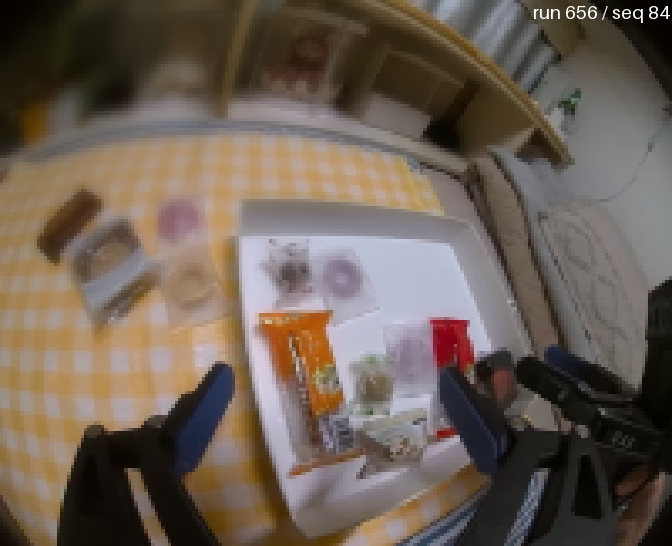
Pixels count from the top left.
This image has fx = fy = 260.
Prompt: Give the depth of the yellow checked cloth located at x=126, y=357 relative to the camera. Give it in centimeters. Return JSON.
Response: {"answer_cm": 15.9}

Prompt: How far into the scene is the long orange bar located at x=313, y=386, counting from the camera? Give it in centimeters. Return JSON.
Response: {"answer_cm": 18.7}

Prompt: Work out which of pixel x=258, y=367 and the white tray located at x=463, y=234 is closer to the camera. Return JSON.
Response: {"answer": "pixel x=258, y=367"}

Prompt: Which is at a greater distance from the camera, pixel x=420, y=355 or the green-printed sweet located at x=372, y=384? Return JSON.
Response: {"answer": "pixel x=420, y=355"}

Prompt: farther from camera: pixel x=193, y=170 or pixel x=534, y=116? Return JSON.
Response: {"answer": "pixel x=534, y=116"}

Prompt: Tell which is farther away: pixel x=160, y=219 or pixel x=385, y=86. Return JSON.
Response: {"answer": "pixel x=385, y=86"}

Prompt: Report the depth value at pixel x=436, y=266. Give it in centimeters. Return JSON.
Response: {"answer_cm": 33.8}

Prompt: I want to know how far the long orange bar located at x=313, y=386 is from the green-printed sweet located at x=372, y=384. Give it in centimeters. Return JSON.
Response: {"answer_cm": 6.6}

